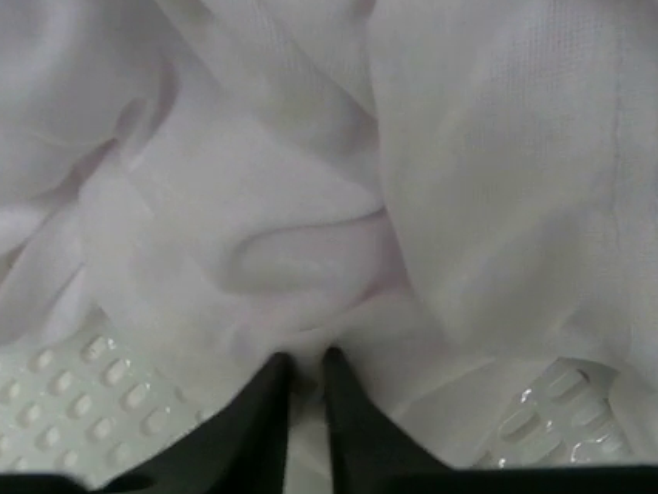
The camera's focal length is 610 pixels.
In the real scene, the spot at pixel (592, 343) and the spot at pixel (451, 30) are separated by 6.2 centimeters, point to point.
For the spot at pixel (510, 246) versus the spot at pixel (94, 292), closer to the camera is the spot at pixel (510, 246).
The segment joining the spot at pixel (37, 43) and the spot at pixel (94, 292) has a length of 6.4 centimeters.
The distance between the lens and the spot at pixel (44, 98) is 11.5 centimeters.
